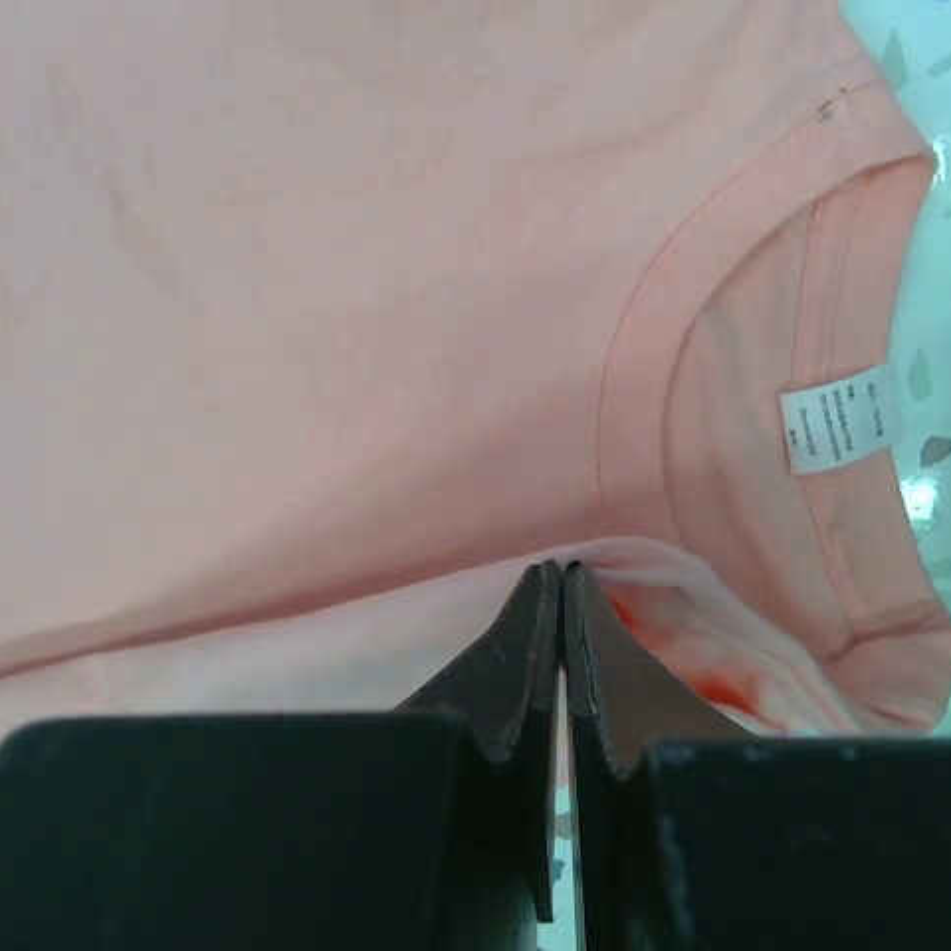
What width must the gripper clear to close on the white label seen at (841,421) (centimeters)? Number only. 2.4
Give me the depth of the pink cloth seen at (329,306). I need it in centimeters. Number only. 24.5
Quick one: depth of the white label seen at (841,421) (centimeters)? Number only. 23.1
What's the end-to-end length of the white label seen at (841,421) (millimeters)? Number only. 35
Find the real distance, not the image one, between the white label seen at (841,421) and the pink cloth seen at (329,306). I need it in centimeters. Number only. 16.1
